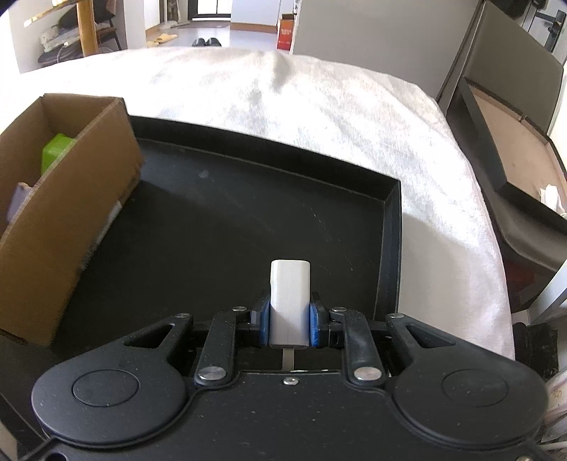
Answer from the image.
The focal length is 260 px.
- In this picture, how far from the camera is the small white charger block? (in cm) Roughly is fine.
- Maybe 12cm.
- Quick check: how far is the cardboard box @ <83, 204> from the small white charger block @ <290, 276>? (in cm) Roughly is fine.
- My estimate is 15cm.
